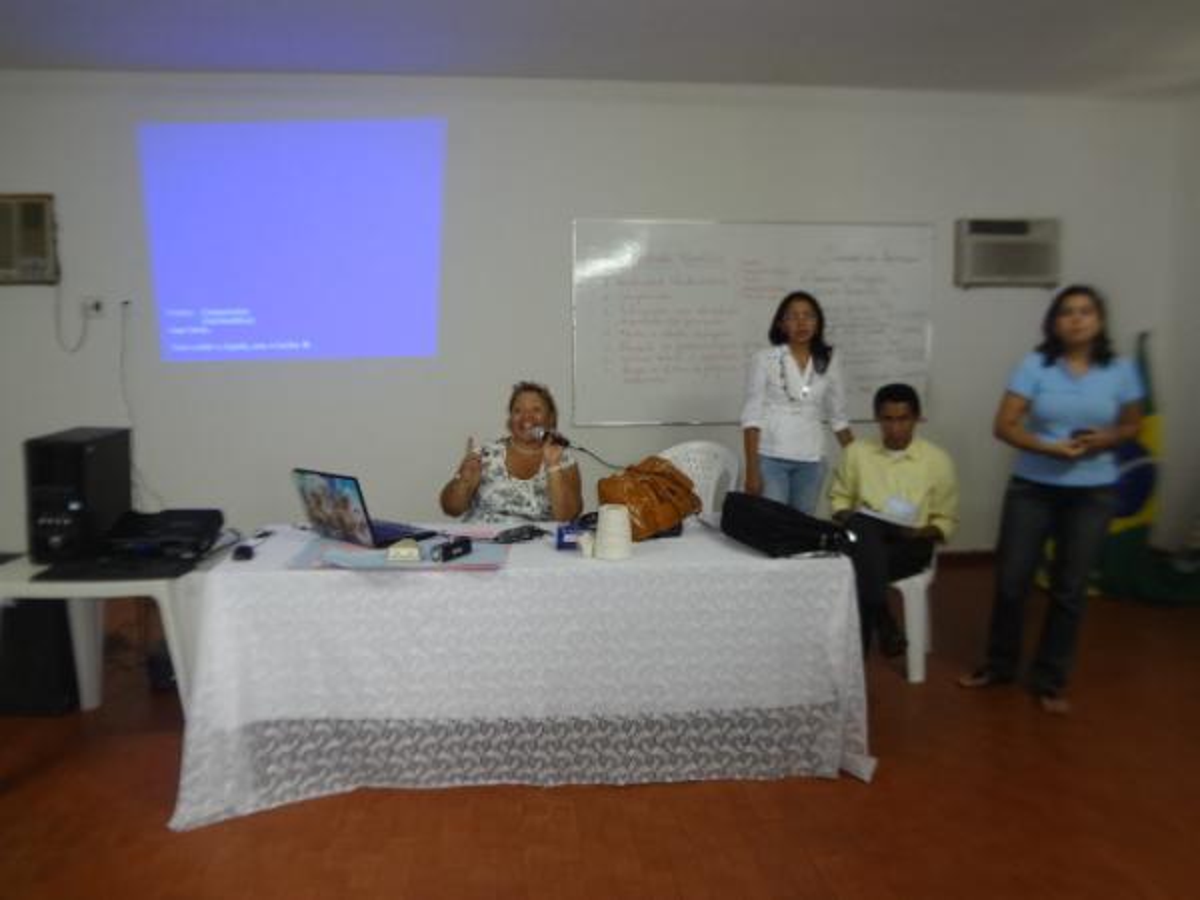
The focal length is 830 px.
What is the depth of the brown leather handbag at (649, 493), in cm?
235.7
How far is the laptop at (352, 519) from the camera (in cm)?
225.4
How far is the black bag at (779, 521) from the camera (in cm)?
221.3
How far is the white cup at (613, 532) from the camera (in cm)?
216.0
